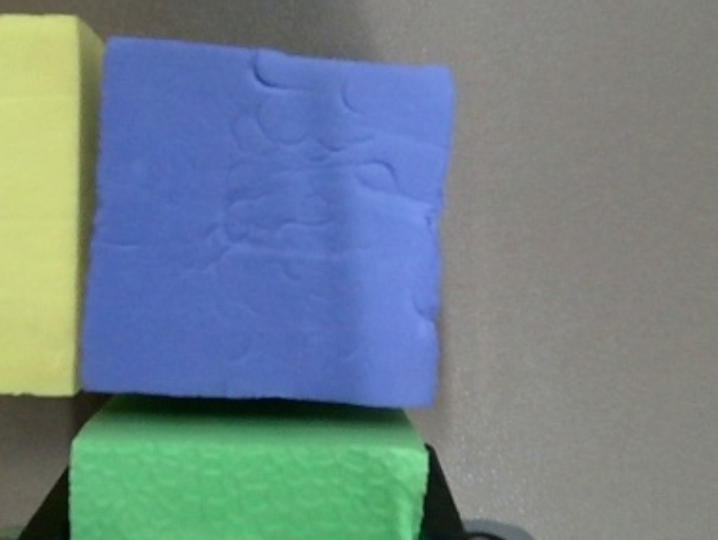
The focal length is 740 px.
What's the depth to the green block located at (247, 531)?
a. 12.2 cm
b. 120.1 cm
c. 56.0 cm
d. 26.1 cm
a
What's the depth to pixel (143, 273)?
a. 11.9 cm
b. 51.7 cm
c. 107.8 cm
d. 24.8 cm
a
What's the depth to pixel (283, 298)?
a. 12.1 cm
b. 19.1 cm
a
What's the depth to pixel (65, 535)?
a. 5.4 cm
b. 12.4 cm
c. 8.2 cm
b
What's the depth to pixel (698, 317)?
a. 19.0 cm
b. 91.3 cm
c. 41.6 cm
a
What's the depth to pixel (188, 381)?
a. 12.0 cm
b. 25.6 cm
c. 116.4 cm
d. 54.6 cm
a
